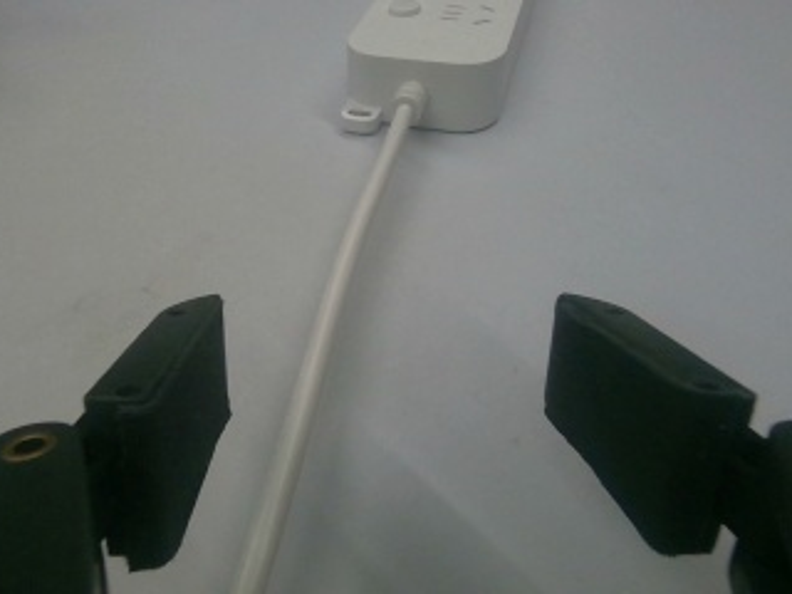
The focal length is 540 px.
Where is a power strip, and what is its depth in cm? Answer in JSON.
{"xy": [439, 43], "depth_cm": 21.3}
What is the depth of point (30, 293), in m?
0.185
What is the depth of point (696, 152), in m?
0.207
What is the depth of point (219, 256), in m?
0.190
